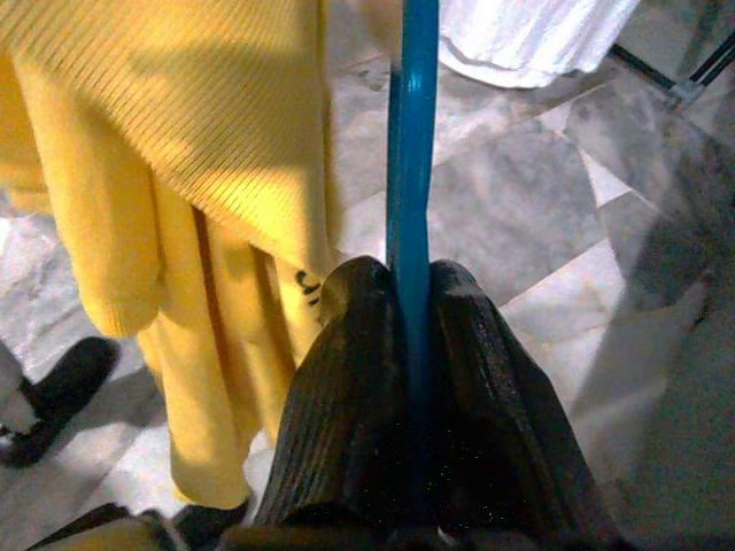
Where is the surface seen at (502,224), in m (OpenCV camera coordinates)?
(0.251, -0.089, 0.860)

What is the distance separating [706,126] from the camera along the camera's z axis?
1.037 m

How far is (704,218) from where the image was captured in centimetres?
93.7

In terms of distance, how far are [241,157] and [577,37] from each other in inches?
35.44

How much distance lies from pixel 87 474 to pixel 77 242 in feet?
2.052

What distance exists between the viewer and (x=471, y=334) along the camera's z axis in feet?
0.230

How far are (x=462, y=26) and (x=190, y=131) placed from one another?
81.0 centimetres

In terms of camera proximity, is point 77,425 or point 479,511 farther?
point 77,425

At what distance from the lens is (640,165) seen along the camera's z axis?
3.169ft

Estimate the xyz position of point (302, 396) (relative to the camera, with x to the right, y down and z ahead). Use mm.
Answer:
(-9, 17, 65)

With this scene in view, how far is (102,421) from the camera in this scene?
630 mm

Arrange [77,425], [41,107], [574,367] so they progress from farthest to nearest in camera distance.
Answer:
[574,367] > [77,425] > [41,107]

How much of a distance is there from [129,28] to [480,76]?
0.986 meters

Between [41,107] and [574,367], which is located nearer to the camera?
[41,107]

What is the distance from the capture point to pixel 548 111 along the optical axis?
0.989 m

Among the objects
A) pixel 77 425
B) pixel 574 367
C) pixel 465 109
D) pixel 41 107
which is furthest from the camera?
pixel 465 109

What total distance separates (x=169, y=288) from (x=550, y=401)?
122mm

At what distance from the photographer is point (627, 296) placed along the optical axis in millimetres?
844

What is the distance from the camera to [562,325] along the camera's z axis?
80.1 centimetres

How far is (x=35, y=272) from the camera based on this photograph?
697 millimetres

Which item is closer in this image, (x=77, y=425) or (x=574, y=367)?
(x=77, y=425)

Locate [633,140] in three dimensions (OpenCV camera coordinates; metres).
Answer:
(0.572, -0.284, 0.992)

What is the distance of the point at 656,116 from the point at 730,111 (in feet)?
0.648
